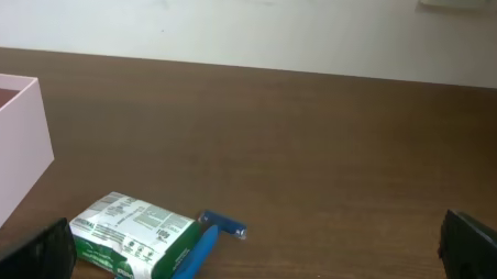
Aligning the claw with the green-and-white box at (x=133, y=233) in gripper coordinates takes 0.079 meters left and 0.115 meters down.
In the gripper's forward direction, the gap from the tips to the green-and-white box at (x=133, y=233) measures 0.119 meters.
